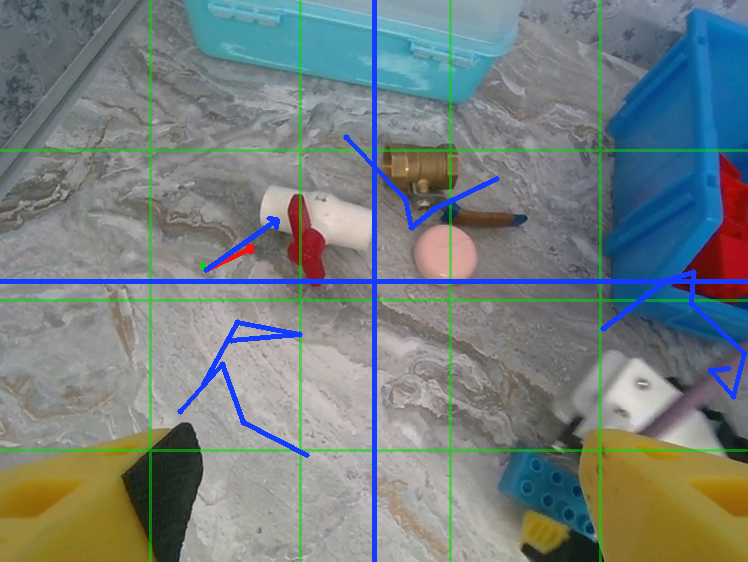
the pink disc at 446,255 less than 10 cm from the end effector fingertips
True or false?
false
